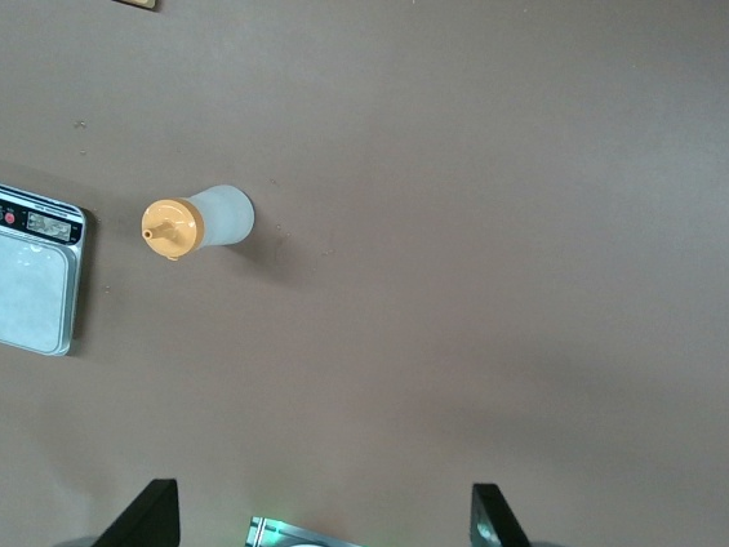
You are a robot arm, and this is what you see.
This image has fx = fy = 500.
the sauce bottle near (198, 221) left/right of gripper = Left
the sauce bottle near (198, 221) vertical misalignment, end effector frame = Up 11 centimeters
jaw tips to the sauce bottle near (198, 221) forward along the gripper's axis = 31 centimeters
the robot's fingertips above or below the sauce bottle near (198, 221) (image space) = Below
